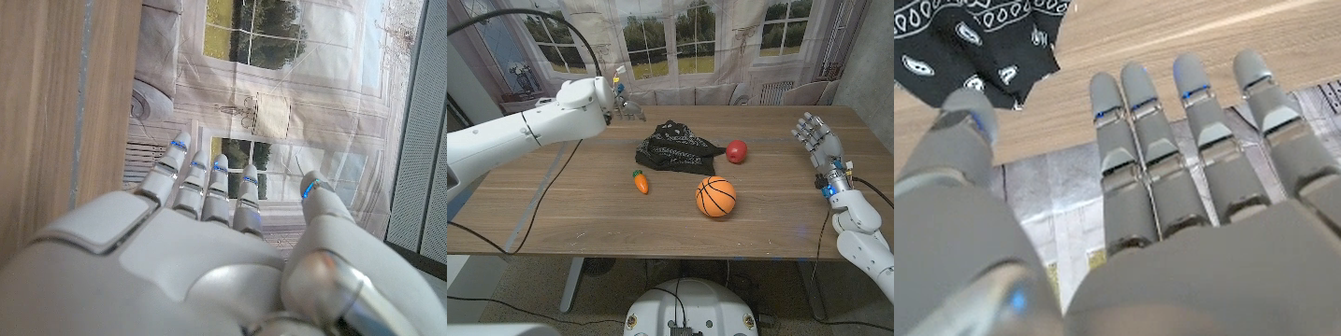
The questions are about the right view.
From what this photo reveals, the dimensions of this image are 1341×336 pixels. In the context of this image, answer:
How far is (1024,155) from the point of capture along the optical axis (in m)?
0.561

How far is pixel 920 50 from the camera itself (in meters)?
0.271

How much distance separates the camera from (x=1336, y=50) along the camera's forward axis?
0.451 m

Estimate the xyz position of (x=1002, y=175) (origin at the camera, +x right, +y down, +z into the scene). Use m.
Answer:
(-0.173, 0.008, 0.577)

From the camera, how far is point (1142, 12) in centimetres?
35.1

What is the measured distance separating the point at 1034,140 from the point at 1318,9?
1.268ft

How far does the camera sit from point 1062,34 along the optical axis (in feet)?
1.188

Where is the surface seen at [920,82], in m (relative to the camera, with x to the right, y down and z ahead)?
(-0.156, -0.063, 0.299)

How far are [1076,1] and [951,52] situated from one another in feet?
0.384

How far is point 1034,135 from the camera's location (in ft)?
1.693

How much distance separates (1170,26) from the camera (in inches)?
14.66

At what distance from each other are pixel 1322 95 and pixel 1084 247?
1.270 ft

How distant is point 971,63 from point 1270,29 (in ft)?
1.026

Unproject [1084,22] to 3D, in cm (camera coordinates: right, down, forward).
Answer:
(-3.2, -13.0, 35.2)

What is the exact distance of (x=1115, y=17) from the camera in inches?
13.86

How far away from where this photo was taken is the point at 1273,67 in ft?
1.509

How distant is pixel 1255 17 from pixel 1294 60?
11.6 centimetres

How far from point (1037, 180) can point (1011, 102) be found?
8.57 inches
